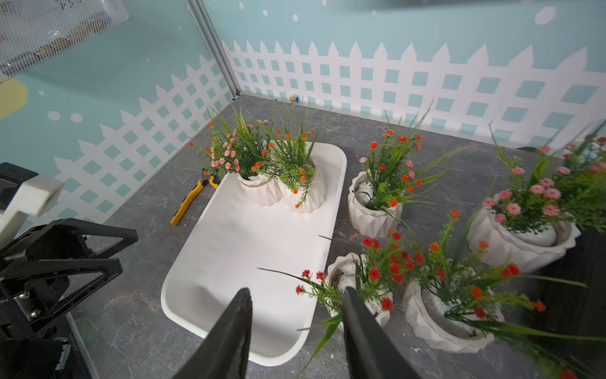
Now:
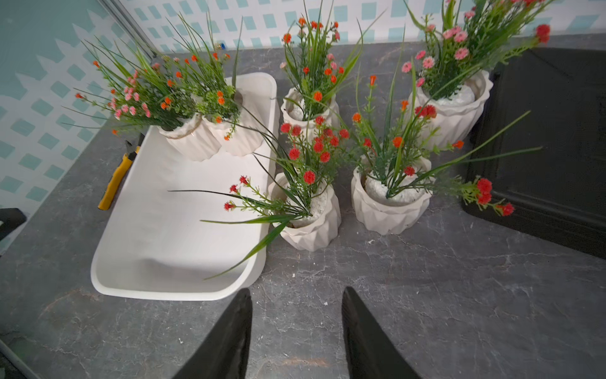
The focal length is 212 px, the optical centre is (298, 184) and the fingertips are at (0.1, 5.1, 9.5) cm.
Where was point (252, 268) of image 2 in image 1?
[301, 346]
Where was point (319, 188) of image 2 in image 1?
[381, 289]
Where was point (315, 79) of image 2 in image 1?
[392, 184]
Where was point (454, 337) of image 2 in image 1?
out of view
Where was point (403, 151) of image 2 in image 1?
[479, 299]
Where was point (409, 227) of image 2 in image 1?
[463, 353]
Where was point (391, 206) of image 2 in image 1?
[451, 334]
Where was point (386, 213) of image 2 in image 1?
[443, 338]
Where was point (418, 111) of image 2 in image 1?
[502, 271]
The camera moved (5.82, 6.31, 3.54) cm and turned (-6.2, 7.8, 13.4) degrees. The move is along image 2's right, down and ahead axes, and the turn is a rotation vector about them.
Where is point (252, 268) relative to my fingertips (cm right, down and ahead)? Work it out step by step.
Same point in image 1: (301, 346)
Lens distortion: small
With the camera's turn undone = (301, 346) rotated by (6.2, -7.8, -13.4) degrees = (305, 311)
Parallax in x = 305 - 252 = 53 px
Pixels from centre = 305 - 298 = 7 px
Depth = (focal length * move right - pixels from centre * move ahead) / parallax = (212 * 5.82 - 7 * 3.54) / 53 = (1233.84 - 24.78) / 53 = 1209.06 / 53 = 22.8 cm
Right of the camera ≈ -5.0 cm
Down from the camera ≈ 8.4 cm
From the fingertips = (right, down, depth) - fingertips = (-5.0, 8.4, 22.8) - (0.1, 5.1, 9.5) = (-5.1, 3.3, 13.3) cm
Between the fingers? no
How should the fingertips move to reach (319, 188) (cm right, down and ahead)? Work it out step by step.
Same point in image 1: (381, 289)
Lens distortion: small, but non-square pixels can throw off triangulation
Depth ≈ 24.5 cm
Right of the camera = (x - centre x) * depth / focal length = (319 - 298) * 24.5 / 212 = 2.4 cm
Down from the camera = (y - centre y) * depth / focal length = (188 - 184) * 24.5 / 212 = 0.5 cm
From the fingertips = (right, down, depth) - fingertips = (2.4, 0.5, 24.5) - (0.1, 5.1, 9.5) = (2.3, -4.6, 15.0) cm
Between the fingers? no
